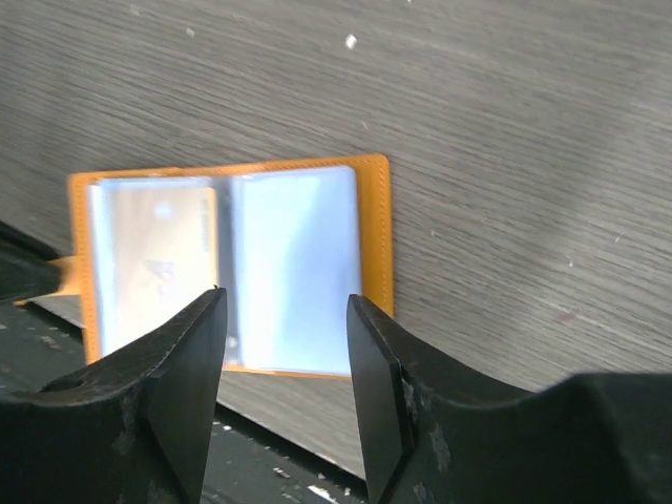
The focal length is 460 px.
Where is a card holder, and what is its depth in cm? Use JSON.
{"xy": [296, 214], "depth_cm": 20.8}
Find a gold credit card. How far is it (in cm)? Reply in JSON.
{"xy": [163, 221], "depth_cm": 22.1}
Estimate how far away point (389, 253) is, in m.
0.206
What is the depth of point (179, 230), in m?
0.219
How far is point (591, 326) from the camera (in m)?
0.187
